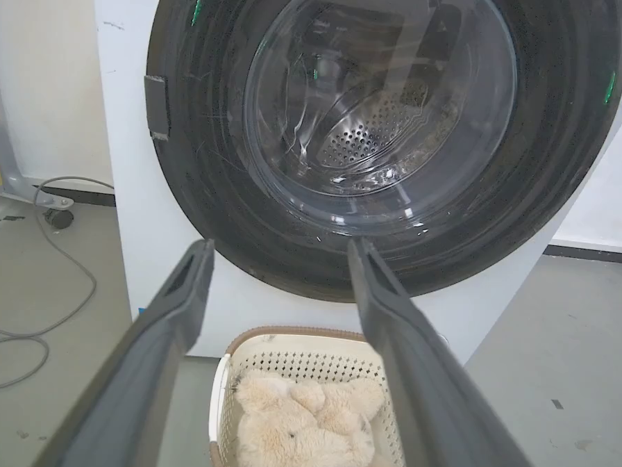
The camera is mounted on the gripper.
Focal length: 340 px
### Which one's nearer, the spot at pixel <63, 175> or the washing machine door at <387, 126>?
The washing machine door at <387, 126>, I think.

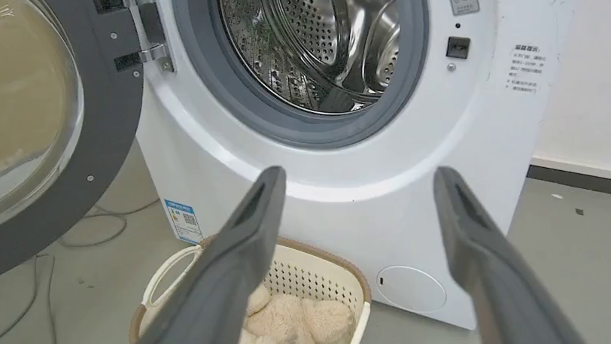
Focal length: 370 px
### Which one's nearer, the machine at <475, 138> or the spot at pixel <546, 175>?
The machine at <475, 138>, I think.

